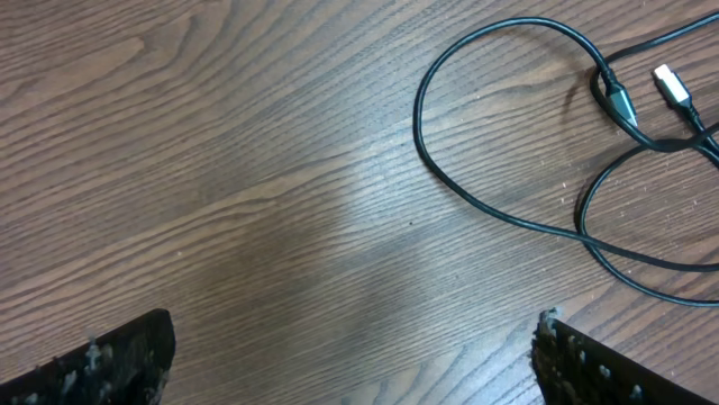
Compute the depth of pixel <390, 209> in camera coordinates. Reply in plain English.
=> That's 25.3 cm.
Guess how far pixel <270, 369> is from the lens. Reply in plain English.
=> It's 25.5 cm away.
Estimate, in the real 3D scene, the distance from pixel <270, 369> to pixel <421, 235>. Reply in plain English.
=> approx 14.2 cm
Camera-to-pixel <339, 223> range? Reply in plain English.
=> Maybe 25.2 cm.
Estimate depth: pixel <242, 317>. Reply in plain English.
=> 25.3 cm from the camera.
